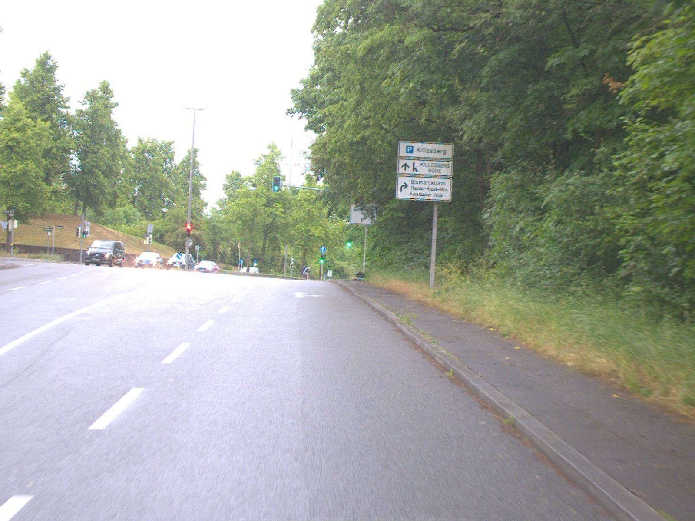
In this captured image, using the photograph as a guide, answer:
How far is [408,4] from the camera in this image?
92.5 ft

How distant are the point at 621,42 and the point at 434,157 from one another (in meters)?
15.2

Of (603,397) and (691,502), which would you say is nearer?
(691,502)

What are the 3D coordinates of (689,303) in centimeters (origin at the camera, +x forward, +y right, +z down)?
(1874, 430, 54)

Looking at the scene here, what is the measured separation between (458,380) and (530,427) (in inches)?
168

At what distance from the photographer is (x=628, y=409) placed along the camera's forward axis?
12.4 metres

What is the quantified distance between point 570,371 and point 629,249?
26.3ft

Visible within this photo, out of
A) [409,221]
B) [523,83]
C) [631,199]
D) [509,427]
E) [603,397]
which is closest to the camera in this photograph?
[509,427]

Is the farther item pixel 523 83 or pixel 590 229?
pixel 523 83

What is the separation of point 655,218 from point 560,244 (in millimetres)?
3893

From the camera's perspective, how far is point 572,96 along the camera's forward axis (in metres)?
30.8

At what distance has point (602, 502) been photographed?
28.2 ft

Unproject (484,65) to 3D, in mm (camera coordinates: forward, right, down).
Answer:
(28449, 2632, -3699)

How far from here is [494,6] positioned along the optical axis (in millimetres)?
27364

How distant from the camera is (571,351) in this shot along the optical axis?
55.3 ft

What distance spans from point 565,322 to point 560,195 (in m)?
4.79

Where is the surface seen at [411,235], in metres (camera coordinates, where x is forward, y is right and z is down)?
(61.09, 2.62, -1.03)

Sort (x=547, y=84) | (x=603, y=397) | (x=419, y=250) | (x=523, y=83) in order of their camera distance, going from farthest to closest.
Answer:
(x=419, y=250) > (x=523, y=83) > (x=547, y=84) > (x=603, y=397)

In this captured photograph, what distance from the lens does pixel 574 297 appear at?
66.4 feet

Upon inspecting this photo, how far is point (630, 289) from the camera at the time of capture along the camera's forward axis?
73.2 ft

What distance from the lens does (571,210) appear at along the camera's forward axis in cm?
2396

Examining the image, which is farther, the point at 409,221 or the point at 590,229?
the point at 409,221

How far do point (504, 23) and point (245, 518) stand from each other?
22608mm
